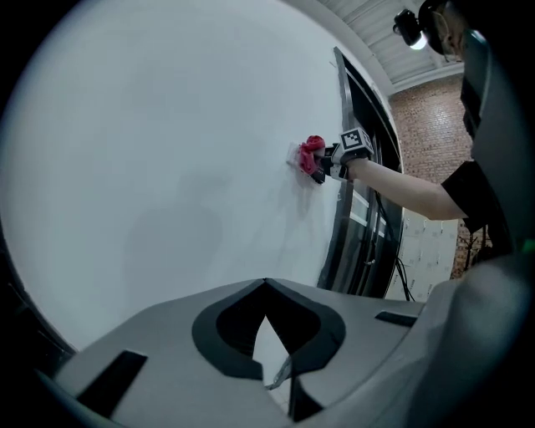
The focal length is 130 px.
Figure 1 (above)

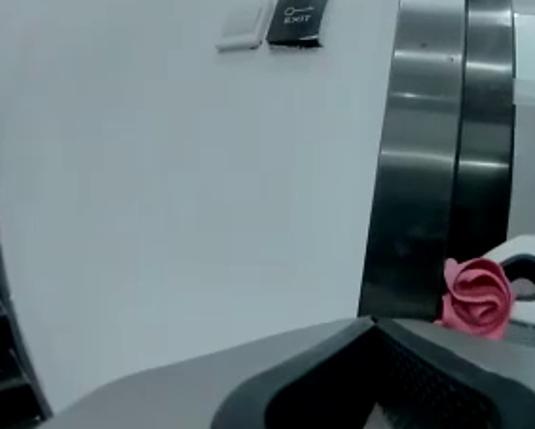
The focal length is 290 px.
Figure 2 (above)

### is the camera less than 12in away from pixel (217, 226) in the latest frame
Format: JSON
{"value": false}

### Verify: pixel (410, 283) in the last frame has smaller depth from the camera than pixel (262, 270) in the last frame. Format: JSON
{"value": true}

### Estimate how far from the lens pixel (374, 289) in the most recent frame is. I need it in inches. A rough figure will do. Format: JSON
{"value_in": 10}

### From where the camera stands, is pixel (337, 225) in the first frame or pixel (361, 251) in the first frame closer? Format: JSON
{"value": "pixel (337, 225) in the first frame"}

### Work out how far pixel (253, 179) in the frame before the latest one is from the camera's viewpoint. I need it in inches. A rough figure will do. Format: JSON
{"value_in": 13}

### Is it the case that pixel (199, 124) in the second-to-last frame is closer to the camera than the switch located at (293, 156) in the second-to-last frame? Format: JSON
{"value": true}

